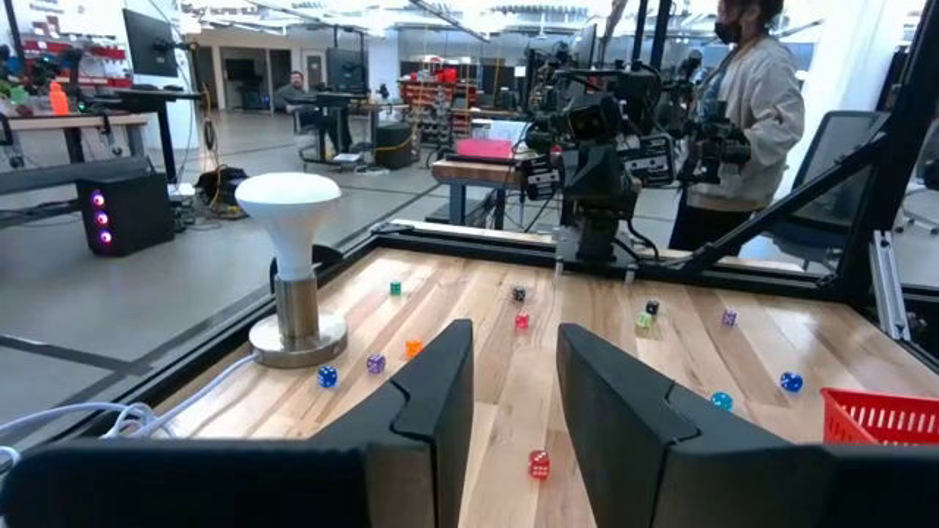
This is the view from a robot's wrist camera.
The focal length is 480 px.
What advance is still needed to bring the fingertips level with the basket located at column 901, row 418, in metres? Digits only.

0.210

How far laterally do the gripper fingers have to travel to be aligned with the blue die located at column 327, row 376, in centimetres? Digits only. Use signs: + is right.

-13.8

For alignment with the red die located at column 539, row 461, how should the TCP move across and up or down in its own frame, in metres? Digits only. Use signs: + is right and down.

0.037, 0.193

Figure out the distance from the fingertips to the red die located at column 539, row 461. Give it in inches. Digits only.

10.5

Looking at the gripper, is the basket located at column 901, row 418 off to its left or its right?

right

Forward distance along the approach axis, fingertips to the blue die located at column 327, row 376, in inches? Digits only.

10.3

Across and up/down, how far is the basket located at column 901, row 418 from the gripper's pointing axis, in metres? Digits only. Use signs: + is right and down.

0.325, 0.181

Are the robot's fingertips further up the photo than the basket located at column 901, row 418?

yes

